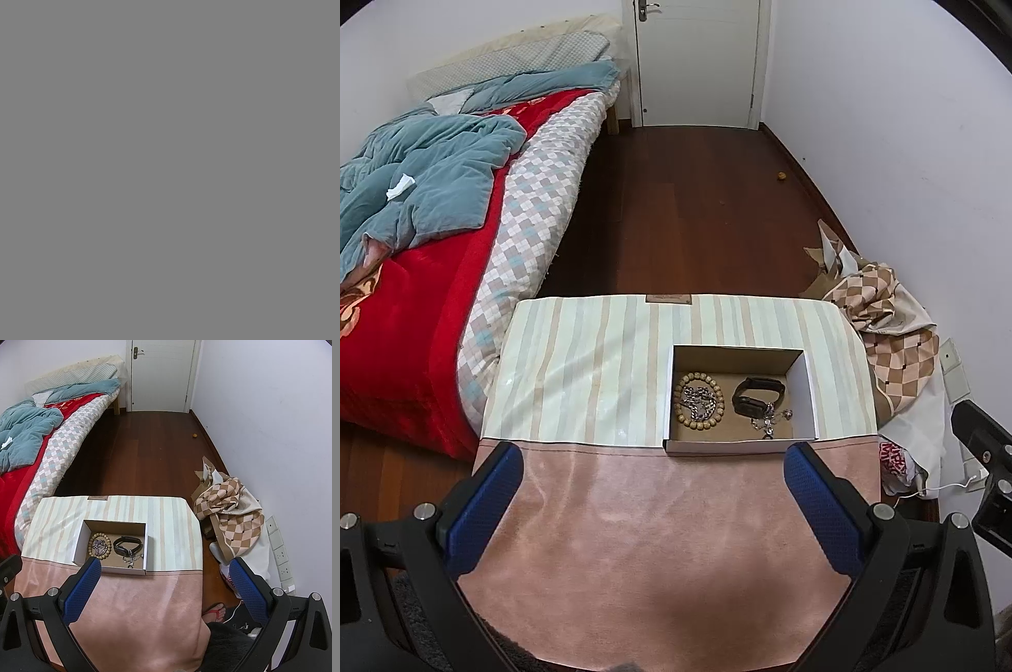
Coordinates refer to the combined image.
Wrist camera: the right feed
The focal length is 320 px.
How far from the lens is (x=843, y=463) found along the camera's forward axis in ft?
1.207

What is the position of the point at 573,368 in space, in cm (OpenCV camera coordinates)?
(-14.5, 4.5, 43.0)

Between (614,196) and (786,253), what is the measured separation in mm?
831

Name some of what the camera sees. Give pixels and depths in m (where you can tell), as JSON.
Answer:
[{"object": "small open cardboard box", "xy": [802, 385], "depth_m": 0.378}, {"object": "bed", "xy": [390, 249], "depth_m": 0.499}, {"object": "black watch", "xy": [755, 397], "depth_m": 0.418}, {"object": "cloth-covered table", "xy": [597, 362], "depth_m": 0.438}, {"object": "wooden bead bracelet", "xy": [677, 409]}, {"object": "closed door", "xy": [695, 62]}]

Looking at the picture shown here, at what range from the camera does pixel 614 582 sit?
0.284 metres

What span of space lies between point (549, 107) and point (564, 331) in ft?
3.689

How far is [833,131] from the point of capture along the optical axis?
1.100 metres

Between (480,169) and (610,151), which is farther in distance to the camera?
(610,151)

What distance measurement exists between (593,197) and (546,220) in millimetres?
881

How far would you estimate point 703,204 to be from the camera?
136.8cm

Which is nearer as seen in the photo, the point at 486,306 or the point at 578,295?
the point at 486,306

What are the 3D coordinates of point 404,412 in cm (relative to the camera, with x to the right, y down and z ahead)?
(-49.7, 13.5, 41.2)

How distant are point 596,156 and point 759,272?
4.064 ft

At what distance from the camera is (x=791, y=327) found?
0.482 metres

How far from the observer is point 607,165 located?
156.9 centimetres

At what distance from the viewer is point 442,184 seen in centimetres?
51.6

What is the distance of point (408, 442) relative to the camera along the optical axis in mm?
511

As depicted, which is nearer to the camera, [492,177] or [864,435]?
[864,435]
